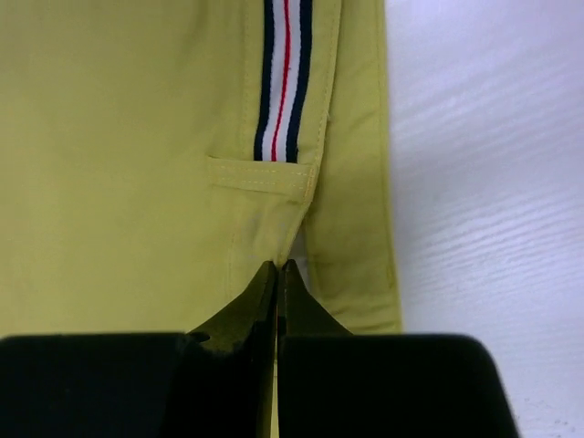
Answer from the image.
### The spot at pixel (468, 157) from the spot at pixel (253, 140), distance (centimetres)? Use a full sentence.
The straight-line distance between the spot at pixel (468, 157) and the spot at pixel (253, 140) is 8.7 cm.

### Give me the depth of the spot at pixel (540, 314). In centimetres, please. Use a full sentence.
From where the picture was taken, the spot at pixel (540, 314) is about 15.3 cm away.

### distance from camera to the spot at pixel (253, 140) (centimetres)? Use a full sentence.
From the viewpoint of this photo, the spot at pixel (253, 140) is 15.0 cm away.

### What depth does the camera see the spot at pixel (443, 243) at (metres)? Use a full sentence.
The spot at pixel (443, 243) has a depth from the camera of 0.154 m.

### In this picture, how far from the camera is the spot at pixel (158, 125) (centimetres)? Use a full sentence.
Along the camera's viewing axis, the spot at pixel (158, 125) is 16.2 cm out.

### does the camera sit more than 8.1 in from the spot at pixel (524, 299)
nope

